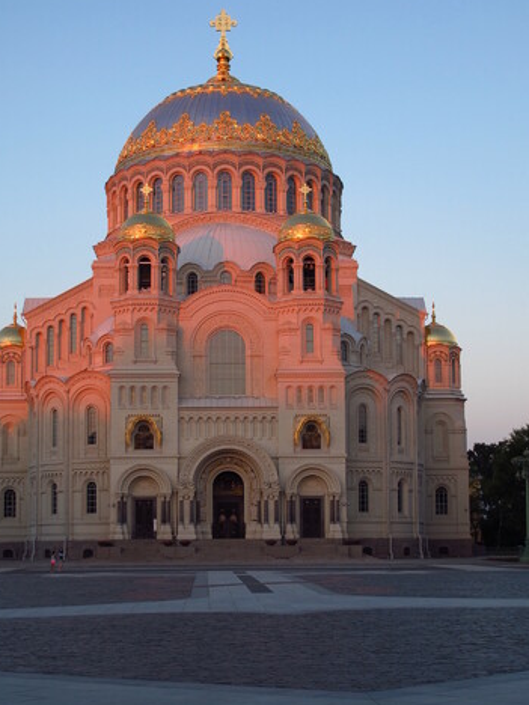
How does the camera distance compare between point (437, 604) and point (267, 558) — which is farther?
point (267, 558)

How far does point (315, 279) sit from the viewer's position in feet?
228

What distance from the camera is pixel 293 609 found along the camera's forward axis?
81.3ft

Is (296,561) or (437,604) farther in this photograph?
(296,561)

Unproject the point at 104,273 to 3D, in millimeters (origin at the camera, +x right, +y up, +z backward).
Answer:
(-10576, 5237, -77551)

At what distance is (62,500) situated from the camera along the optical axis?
70404mm

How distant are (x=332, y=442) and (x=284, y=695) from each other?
55.4m

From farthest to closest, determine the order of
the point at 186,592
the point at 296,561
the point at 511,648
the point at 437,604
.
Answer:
the point at 296,561, the point at 186,592, the point at 437,604, the point at 511,648

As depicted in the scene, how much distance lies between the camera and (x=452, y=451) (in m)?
79.5

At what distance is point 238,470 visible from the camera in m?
69.1

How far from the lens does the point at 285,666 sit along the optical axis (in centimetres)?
1509

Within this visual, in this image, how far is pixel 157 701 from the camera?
12050mm

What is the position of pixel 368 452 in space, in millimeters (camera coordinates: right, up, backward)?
(6328, -6100, -71300)

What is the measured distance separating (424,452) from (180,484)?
19.8 meters

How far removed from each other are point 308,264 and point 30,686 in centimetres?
5763

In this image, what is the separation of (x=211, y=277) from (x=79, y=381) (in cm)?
1068

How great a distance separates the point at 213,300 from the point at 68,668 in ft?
182

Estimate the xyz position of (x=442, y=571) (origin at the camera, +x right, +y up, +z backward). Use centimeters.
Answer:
(708, -873, -4658)

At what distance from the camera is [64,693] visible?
41.2 ft

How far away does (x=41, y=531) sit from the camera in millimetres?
71142

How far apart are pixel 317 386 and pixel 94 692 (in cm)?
5567

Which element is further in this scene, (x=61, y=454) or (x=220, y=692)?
(x=61, y=454)

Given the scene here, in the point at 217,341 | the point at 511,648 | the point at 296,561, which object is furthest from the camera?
the point at 217,341
